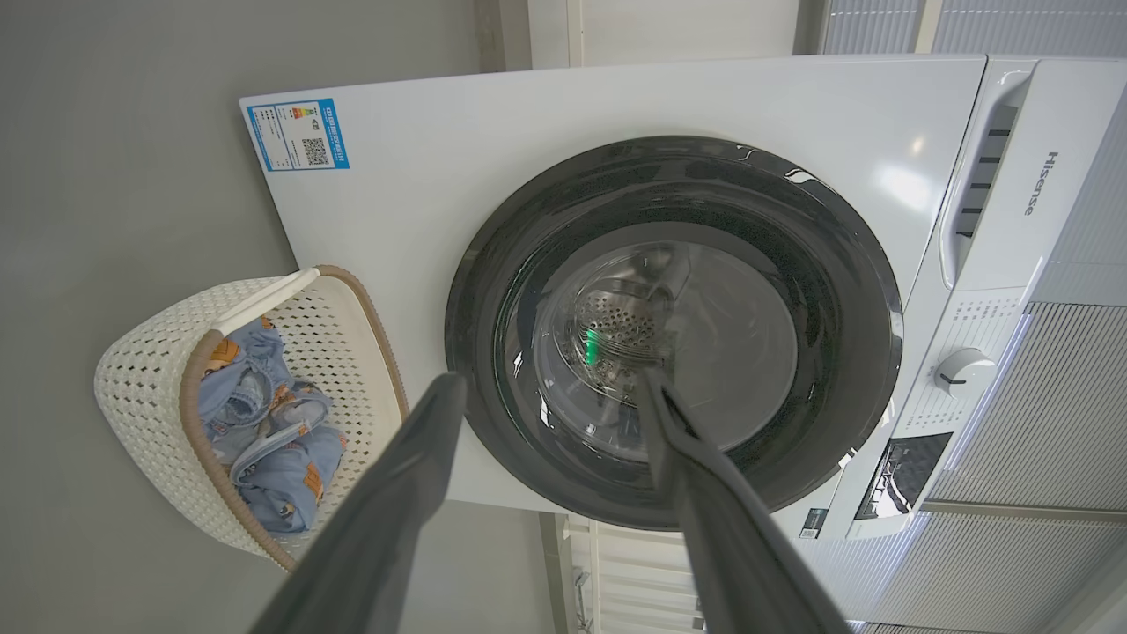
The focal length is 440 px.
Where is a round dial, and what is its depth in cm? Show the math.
Location: (968, 371)
Edges: (949, 395), (982, 352)
Size in the image = √((982 - 949)² + (395 - 352)²) = 54 px
Real size ≈ 5.3 cm
Distance = focal length · real size / size in the image = 440 · 5.3 / 54 = 43.2 cm
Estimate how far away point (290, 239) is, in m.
0.500
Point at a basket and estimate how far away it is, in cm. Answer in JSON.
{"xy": [314, 302], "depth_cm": 47.3}
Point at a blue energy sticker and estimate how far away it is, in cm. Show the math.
Location: (299, 137)
Edges: (294, 102), (301, 169)
Size in the image = √((301 - 294)² + (169 - 102)²) = 67 px
Real size ≈ 6.5 cm
Distance = focal length · real size / size in the image = 440 · 6.5 / 67 = 42.7 cm
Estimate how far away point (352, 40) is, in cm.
62.3
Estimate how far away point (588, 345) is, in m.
0.537
